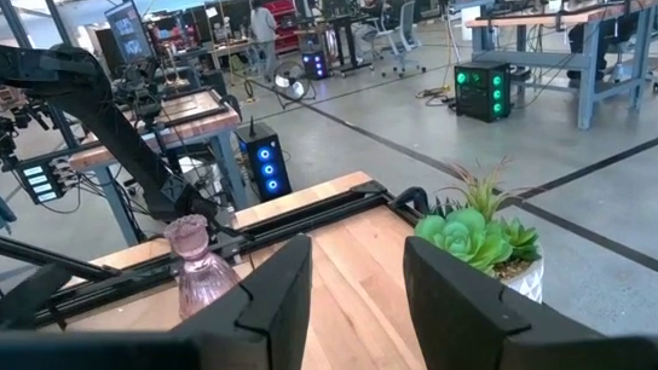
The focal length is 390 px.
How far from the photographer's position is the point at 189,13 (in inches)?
189.40

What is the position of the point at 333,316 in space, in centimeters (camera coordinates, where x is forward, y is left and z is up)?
(54.4, -0.6, -18.2)

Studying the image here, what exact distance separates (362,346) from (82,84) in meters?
0.477

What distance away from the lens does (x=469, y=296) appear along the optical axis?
71 mm

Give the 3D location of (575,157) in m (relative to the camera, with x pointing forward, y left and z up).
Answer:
(2.593, -1.625, 0.179)

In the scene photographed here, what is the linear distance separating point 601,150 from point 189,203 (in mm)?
2838

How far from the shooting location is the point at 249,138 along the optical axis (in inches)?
107.57

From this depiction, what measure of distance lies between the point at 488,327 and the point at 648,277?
6.561 feet

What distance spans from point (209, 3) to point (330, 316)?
516.6 cm

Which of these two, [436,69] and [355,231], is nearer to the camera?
[355,231]

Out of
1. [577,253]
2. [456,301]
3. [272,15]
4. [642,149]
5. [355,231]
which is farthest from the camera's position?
[272,15]

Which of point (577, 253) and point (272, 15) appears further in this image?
point (272, 15)

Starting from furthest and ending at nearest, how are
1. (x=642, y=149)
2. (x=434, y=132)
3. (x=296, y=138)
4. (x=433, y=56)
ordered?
(x=433, y=56), (x=296, y=138), (x=434, y=132), (x=642, y=149)

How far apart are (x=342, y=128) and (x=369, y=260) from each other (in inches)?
137.49

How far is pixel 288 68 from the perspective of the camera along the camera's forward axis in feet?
18.618

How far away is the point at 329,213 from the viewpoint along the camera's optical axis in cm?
77.8

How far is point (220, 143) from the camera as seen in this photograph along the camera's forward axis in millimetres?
1884

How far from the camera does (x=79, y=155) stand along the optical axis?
152.4cm

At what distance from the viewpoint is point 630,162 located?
2395 millimetres

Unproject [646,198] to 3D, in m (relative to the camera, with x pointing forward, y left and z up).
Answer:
(2.046, -1.656, -0.073)

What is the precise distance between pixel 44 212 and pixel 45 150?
193.5cm

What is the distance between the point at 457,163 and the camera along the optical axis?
112.17 inches

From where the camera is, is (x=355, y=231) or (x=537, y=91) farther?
(x=537, y=91)
